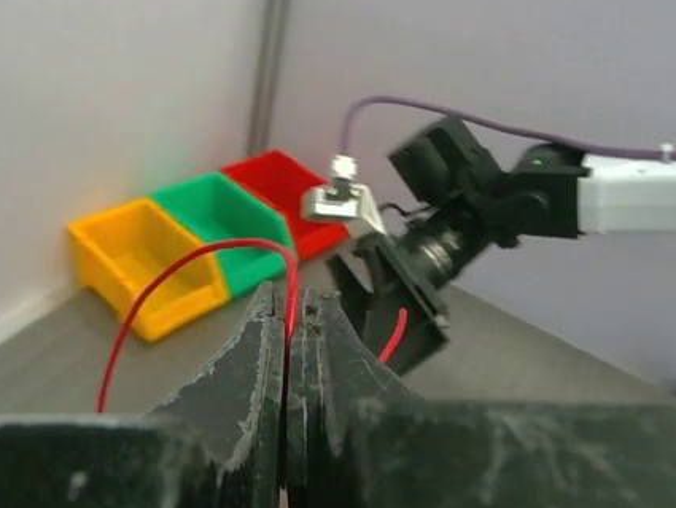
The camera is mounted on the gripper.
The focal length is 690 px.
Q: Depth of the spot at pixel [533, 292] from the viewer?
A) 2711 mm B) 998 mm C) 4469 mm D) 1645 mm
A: B) 998 mm
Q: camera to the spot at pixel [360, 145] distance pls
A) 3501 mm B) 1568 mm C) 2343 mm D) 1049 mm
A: D) 1049 mm
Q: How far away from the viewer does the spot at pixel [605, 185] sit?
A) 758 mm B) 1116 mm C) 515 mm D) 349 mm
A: C) 515 mm
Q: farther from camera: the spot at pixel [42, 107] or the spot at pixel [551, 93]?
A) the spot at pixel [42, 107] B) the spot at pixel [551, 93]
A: B) the spot at pixel [551, 93]
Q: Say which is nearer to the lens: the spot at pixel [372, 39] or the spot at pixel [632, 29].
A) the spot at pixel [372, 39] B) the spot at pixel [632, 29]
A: B) the spot at pixel [632, 29]
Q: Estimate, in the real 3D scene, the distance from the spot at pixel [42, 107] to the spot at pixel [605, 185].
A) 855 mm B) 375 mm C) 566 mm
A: C) 566 mm
